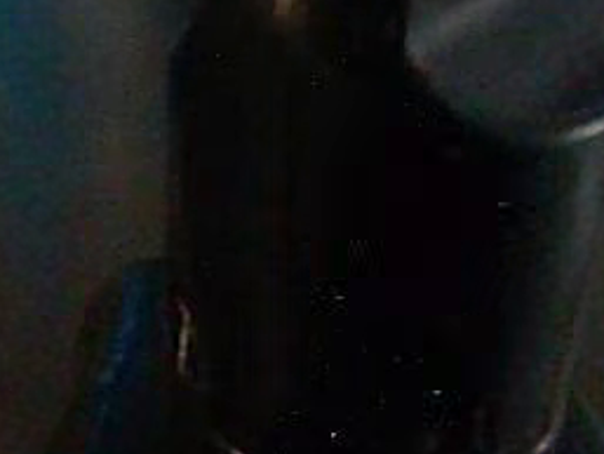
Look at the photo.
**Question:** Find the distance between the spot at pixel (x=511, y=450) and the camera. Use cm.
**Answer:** 5.8 cm.

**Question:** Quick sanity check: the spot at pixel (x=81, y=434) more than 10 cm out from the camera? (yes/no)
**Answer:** No.

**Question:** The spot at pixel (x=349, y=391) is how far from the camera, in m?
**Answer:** 0.054 m.

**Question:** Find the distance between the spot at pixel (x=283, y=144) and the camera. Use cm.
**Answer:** 5.5 cm.

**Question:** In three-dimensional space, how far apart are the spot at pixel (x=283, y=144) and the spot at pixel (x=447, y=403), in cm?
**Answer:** 1.7 cm.

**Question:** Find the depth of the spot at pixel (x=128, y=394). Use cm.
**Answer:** 7.0 cm.

